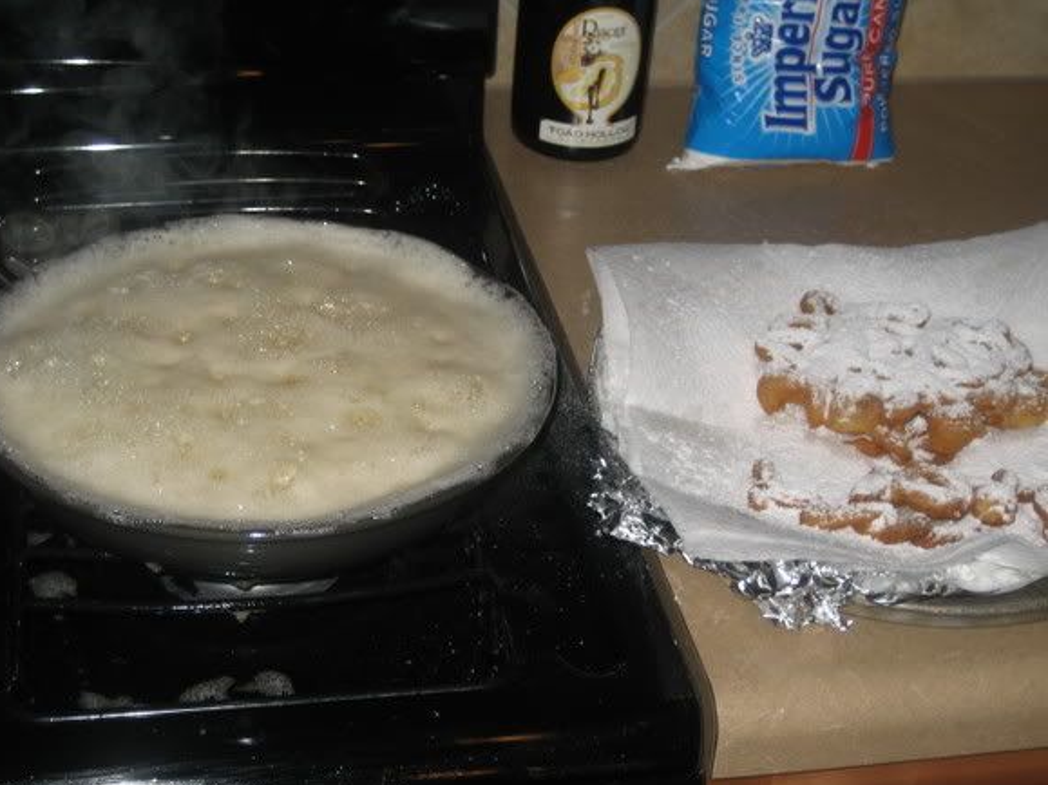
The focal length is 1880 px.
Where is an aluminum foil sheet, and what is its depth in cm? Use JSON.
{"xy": [748, 579], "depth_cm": 86.4}
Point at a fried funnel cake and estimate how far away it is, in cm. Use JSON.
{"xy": [900, 377], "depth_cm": 95.9}
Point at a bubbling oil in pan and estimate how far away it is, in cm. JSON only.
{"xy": [257, 369], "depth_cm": 93.4}
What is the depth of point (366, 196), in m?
1.170
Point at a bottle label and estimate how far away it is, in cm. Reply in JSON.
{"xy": [594, 78], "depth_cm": 120.4}
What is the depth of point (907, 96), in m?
1.405
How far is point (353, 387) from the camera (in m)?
0.924
